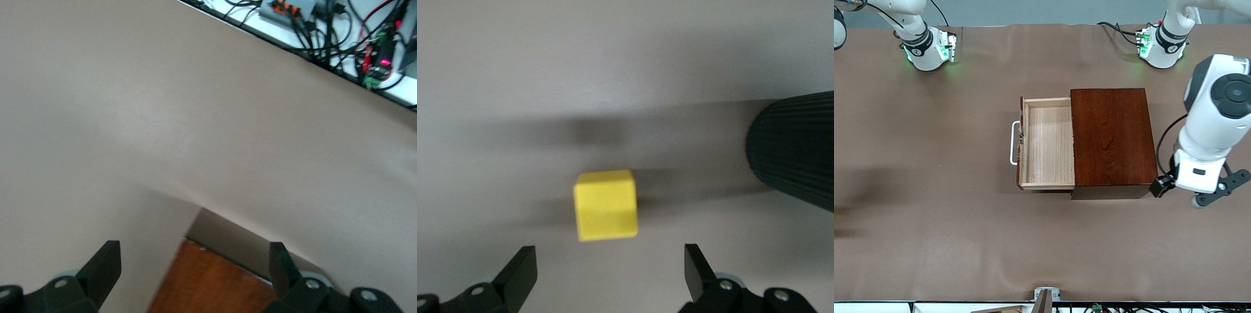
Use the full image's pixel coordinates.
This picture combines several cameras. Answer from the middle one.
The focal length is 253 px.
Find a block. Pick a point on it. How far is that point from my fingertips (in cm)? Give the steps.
Where the fingertips would meet: at (610, 249), depth ≈ 16.4 cm
Block: at (606, 205), depth ≈ 21.3 cm
Ahead = object depth − fingertip depth = 21.3 − 16.4 = 4.9 cm
Right of the fingertips ≈ -0.7 cm
Down from the fingertips ≈ -2.0 cm
Distance = √(ahead² + right² + down²) = √(4.9² + (-0.7)² + (-2.0)²) = 5.3 cm
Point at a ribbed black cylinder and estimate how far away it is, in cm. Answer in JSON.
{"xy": [798, 150], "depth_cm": 19.2}
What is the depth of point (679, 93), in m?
0.25
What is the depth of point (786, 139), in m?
0.21
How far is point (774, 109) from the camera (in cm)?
23.9
